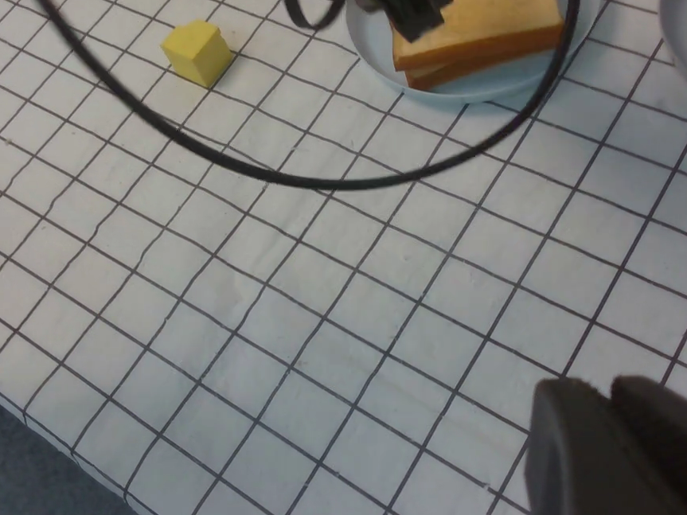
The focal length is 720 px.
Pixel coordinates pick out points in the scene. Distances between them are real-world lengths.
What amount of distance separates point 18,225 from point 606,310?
1.405 feet

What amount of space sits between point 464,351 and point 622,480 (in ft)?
1.193

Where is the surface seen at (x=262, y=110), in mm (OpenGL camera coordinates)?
(-63, 115, -562)

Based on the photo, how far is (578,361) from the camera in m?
0.435

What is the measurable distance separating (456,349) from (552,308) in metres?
0.064

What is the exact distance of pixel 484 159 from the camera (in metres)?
0.508

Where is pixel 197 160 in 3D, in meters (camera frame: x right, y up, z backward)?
(-0.113, 0.075, -0.550)

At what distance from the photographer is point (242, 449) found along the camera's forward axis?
0.444 m

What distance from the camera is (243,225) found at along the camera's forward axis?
517mm

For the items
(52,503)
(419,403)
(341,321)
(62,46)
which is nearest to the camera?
(419,403)

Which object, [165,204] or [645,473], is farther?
[165,204]

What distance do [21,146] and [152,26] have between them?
6.00 inches

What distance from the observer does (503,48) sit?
0.505 metres

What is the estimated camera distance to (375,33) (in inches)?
22.51

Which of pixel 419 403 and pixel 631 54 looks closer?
pixel 419 403

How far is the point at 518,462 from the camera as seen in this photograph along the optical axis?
1.360 ft

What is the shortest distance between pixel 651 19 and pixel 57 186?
18.25 inches

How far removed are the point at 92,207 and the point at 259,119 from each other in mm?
145

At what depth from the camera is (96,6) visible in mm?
650

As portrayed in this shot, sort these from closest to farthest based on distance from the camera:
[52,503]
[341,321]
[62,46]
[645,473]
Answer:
[645,473], [341,321], [62,46], [52,503]

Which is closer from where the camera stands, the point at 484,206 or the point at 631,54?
the point at 484,206

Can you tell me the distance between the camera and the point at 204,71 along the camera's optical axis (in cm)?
56.9

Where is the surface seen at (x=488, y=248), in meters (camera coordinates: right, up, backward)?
(0.094, 0.006, -0.477)
